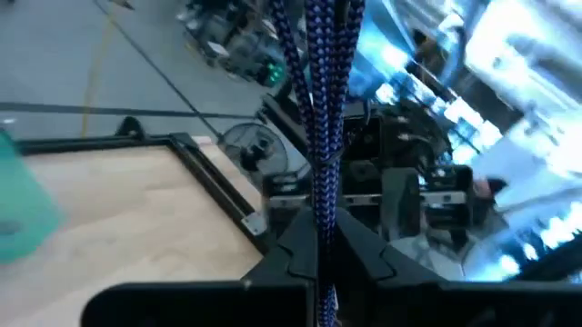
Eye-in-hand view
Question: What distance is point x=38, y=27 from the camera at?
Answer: 7.9 ft

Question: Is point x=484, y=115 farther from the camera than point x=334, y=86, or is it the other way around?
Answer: point x=484, y=115

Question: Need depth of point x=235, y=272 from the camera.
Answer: 2.0 ft

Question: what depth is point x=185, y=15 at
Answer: 14.6 ft

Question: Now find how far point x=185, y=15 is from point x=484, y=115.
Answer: 14.3 ft

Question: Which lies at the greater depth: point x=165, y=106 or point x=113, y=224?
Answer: point x=165, y=106

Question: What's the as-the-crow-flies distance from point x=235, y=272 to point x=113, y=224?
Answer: 0.8 ft

